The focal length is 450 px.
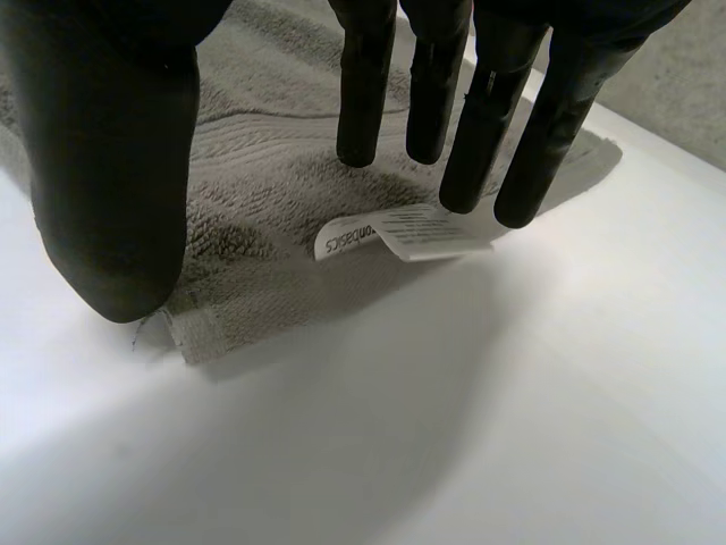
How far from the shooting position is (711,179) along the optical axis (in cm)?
48.4

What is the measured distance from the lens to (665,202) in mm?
418

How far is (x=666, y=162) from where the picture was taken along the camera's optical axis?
19.14 inches

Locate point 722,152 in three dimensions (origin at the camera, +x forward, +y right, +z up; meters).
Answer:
(0.524, 0.430, 0.137)

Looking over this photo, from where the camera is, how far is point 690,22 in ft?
1.682

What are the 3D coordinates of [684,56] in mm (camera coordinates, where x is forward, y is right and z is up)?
(524, 385, 251)

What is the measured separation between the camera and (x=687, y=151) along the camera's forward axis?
544mm

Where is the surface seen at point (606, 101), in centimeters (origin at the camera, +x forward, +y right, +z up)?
(59.0, 32.9, 22.3)

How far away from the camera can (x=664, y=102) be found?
54.9 cm

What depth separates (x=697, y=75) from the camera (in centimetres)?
52.1

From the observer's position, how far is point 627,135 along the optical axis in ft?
1.725

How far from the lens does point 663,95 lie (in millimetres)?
547
